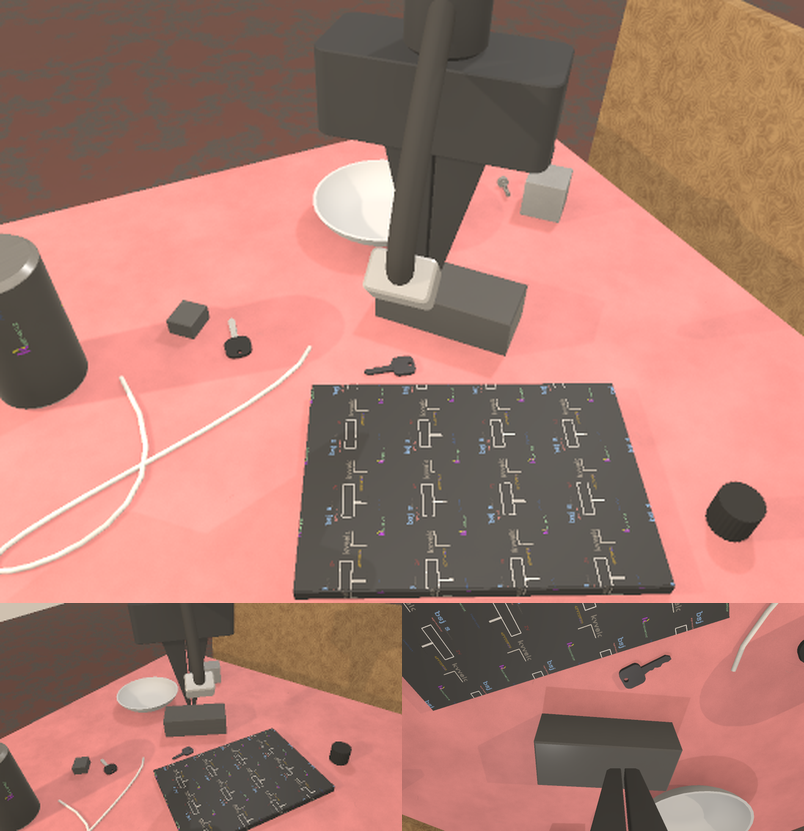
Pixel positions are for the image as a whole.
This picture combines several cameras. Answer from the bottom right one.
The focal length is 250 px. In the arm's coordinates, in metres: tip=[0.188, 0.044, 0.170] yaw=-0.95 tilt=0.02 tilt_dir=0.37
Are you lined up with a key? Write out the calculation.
Key: pixel (640, 672)
Where the gripper would land: (611, 670)
Error right in the picture ≈ 0.021 m
Error up in the picture ≈ 0.000 m
Picture right, in the arm's axes = (cos(yaw), sin(yaw)) = (cos(-0.95), sin(-0.95)) = (0.582, -0.813)
Picture up, in the arm's axes = (-sin(yaw), cos(yaw)) = (0.813, 0.582)
Move = error right × picture right + error up × picture up = 0.021 × (0.582, -0.813) + 0.000 × (0.813, 0.582) = (0.012, -0.017) m
Target = tip + move = (0.188, 0.044) + (0.012, -0.017) = (0.200, 0.027) m
Length of the move = √(0.012² + (-0.017)²) = 0.021 m
Lined up (within 0.02 m)? 0.021 ≥ 0.02, so no
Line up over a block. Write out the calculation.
Block: pixel (603, 749)
Where the gripper would land: (611, 670)
Error right in the picture ≈ -0.008 m
Error up in the picture ≈ -0.049 m
Picture right, in the arm's axes = (cos(yaw), sin(yaw)) = (cos(-0.95), sin(-0.95)) = (0.582, -0.813)
Picture up, in the arm's axes = (-sin(yaw), cos(yaw)) = (0.813, 0.582)
Move = error right × picture right + error up × picture up = -0.008 × (0.582, -0.813) + (-0.049) × (0.813, 0.582) = (-0.044, -0.022) m
Target = tip + move = (0.188, 0.044) + (-0.044, -0.022) = (0.144, 0.022) m
Length of the move = √((-0.044)² + (-0.022)²) = 0.049 m
Lined up before moving (within 0.02 m)? 0.049 ≥ 0.02, so no
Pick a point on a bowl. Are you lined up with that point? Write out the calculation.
Bowl: pixel (703, 809)
Where the gripper would land: (611, 670)
Error right in the picture ≈ 0.115 m
Error up in the picture ≈ -0.186 m
Picture right, in the arm's axes = (cos(yaw), sin(yaw)) = (cos(-0.95), sin(-0.95)) = (0.582, -0.813)
Picture up, in the arm's axes = (-sin(yaw), cos(yaw)) = (0.813, 0.582)
Move = error right × picture right + error up × picture up = 0.115 × (0.582, -0.813) + (-0.186) × (0.813, 0.582) = (-0.084, -0.202) m
Target = tip + move = (0.188, 0.044) + (-0.084, -0.202) = (0.104, -0.158) m
Length of the move = √((-0.084)² + (-0.202)²) = 0.219 m
Lined up (within 0.02 m)? 0.219 ≥ 0.02, so no
